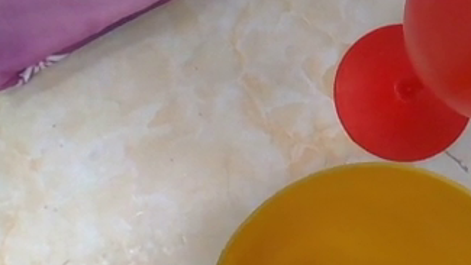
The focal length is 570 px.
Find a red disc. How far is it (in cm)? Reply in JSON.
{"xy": [390, 113], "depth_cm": 29.7}
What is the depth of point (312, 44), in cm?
30.5
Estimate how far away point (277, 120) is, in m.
0.302
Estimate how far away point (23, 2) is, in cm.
28.7
